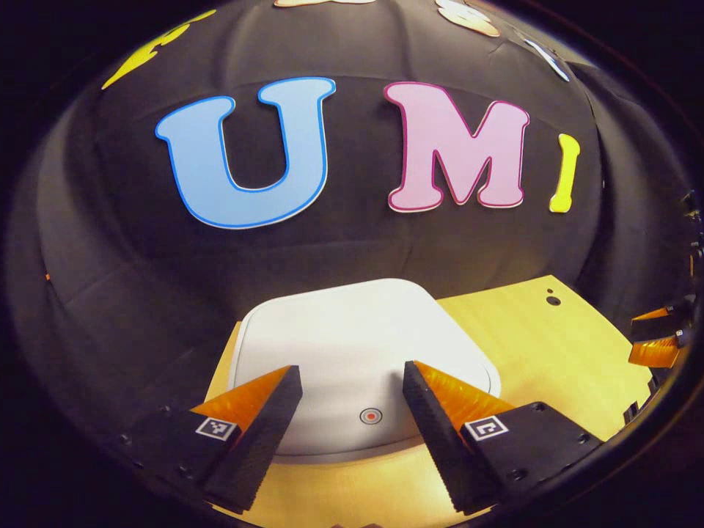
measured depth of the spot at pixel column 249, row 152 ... 33 cm
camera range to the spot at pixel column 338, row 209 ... 43 cm
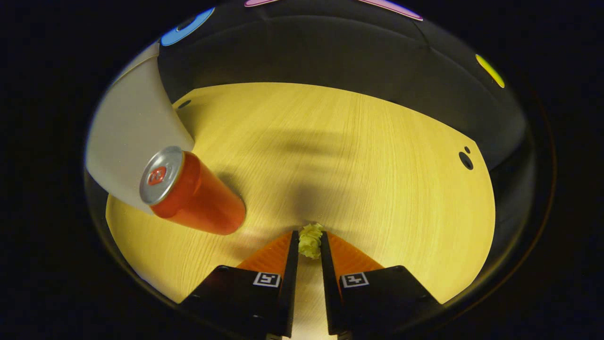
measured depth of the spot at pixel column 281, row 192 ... 19 cm
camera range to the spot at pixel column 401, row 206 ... 17 cm
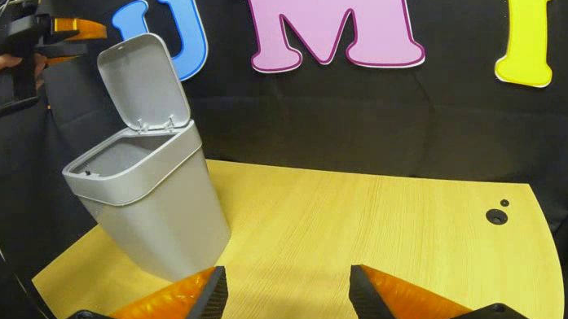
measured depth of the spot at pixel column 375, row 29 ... 40 cm
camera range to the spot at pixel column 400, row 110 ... 50 cm
